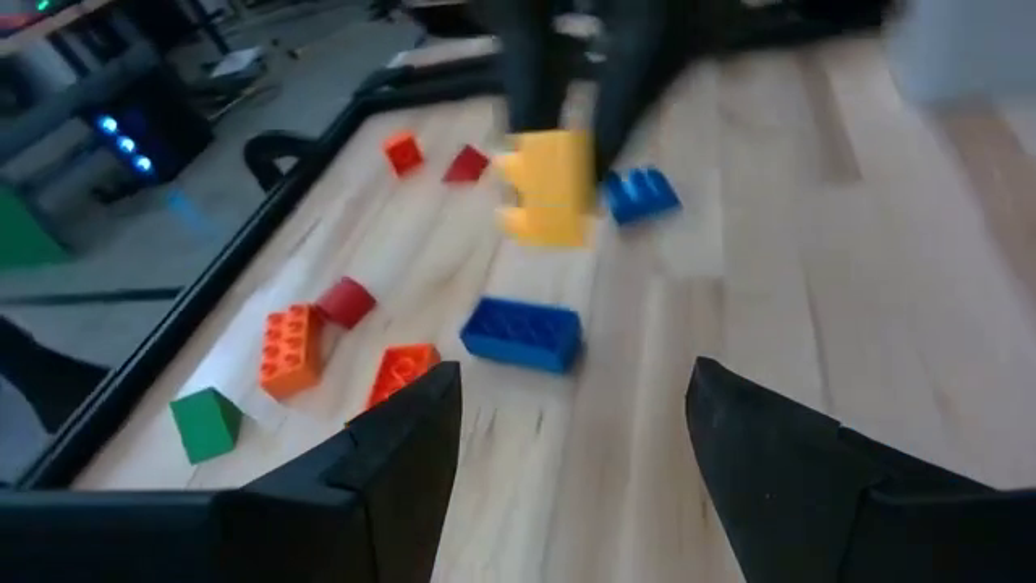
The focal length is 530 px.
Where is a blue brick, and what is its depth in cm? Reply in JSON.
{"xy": [522, 332], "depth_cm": 29.7}
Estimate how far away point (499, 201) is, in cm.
43.7
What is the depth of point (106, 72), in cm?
307.0
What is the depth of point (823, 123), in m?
0.40
